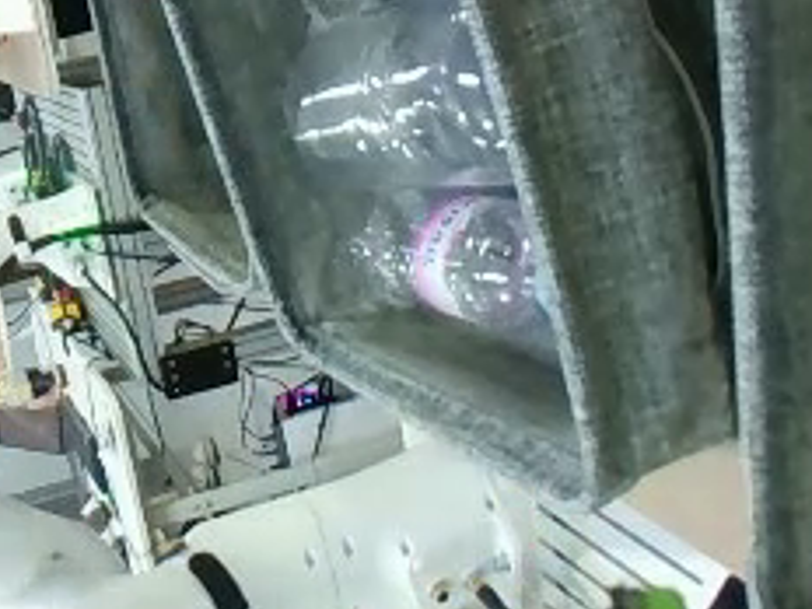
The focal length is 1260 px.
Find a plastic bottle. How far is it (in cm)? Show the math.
Location: (393, 99)
Edge pixels: (390, 5), (404, 186)
Apparent size = sqrt((404 - 390)**2 + (186 - 5)**2) = 182 px
True size ~ 8.2 cm
Depth = focal length * true size / apparent size = 1260 * 8.2 / 182 = 56.8 cm
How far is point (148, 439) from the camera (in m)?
2.393
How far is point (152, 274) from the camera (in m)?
2.384
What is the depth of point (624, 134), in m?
0.361
